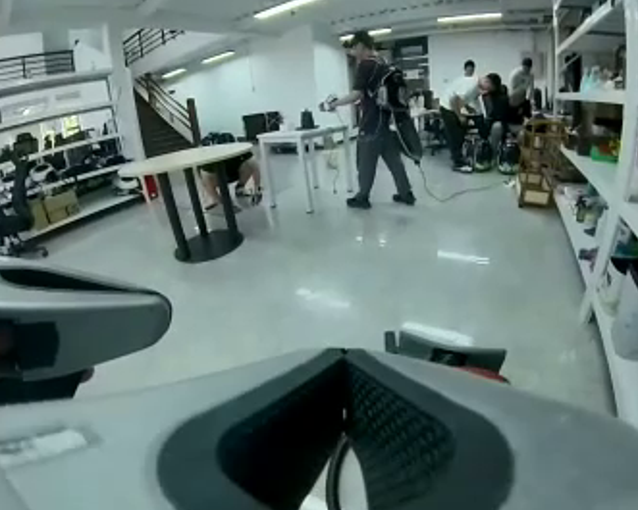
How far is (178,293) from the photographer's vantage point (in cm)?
173.0

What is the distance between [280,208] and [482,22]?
513.2cm

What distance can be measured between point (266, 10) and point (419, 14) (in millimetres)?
2922

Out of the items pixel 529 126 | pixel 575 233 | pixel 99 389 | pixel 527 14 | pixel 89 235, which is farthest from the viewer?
pixel 527 14

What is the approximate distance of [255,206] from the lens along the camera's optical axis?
3006 mm

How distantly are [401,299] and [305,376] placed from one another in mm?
1442

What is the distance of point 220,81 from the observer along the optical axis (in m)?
5.07

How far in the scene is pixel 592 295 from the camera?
3.163ft

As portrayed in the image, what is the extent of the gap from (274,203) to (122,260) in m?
1.50

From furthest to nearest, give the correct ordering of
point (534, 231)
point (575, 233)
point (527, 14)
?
point (527, 14)
point (534, 231)
point (575, 233)

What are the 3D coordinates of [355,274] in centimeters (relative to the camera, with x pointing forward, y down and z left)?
(172.1, 11.7, -21.4)

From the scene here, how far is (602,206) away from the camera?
57.05 inches

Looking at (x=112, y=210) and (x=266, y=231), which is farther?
(x=112, y=210)

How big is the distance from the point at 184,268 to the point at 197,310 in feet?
1.83

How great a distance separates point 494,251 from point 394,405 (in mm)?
1957

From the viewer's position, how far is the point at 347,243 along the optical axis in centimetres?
206.6

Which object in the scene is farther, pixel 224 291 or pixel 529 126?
pixel 529 126

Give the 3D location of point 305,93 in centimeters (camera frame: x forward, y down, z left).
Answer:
(481.0, -292.8, 29.1)

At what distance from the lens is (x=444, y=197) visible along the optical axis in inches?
104.18

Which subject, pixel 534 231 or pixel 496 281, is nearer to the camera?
pixel 496 281

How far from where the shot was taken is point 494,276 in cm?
148.3

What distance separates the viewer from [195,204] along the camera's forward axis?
7.566ft

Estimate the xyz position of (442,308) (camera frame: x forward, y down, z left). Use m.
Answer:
(1.344, 0.273, -0.588)
